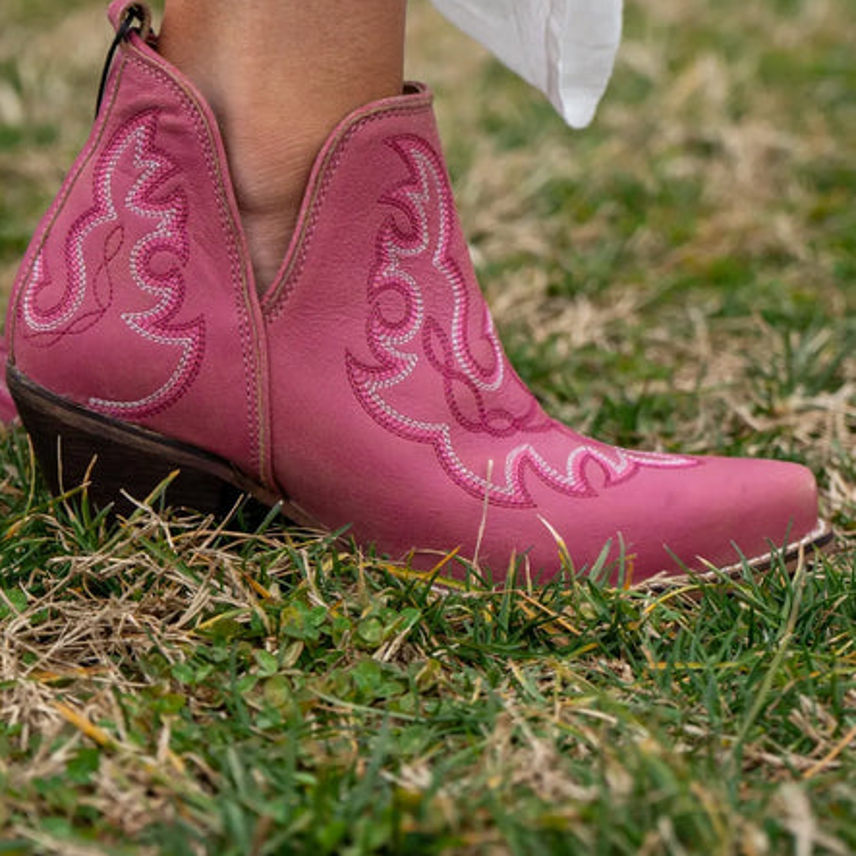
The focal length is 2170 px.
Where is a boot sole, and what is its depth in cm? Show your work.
Pixel: (211, 476)
Endpoints: (31, 441), (826, 545)
Span in the image = √((826 - 31)² + (545 - 441)²) = 802 px
True span ≈ 28.0 cm
Depth = focal length · true span / span in the image = 2170 · 28.0 / 802 = 75.8 cm
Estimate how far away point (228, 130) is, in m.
0.741
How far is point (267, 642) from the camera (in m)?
0.723
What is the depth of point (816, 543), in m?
0.789
